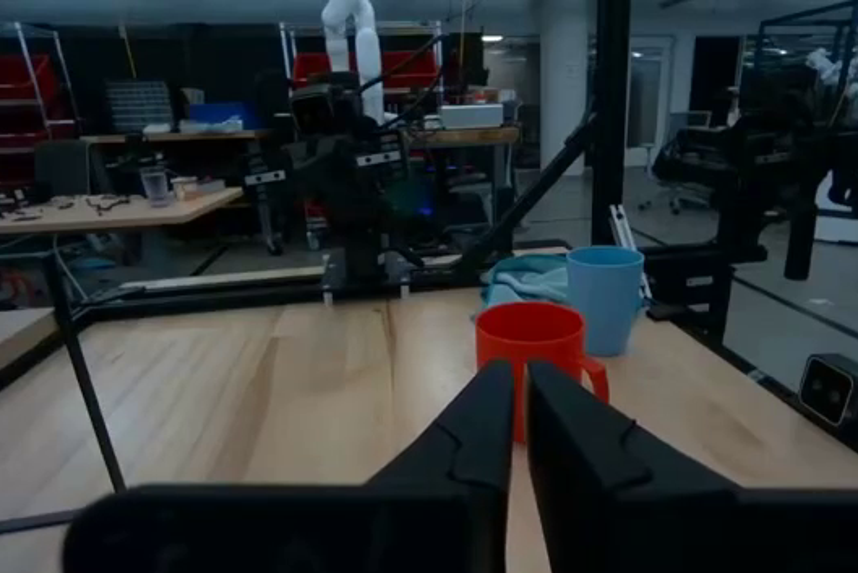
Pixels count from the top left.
If this photo were mirrored horizontally, on which side of the light blue cup would the gripper appear, left or right? Answer in JSON.
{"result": "right"}
If I poke the light blue cup on its right side, will it slide toward the centre of the photo? Answer in JSON.
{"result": "yes"}
Taking the handle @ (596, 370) as zero, is the gripper's sideways error toward the camera's left or right? Answer in JSON.
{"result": "left"}
To nudge the handle with the gripper, which way should the gripper head, right or left, from the camera's view? Answer in JSON.
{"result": "right"}
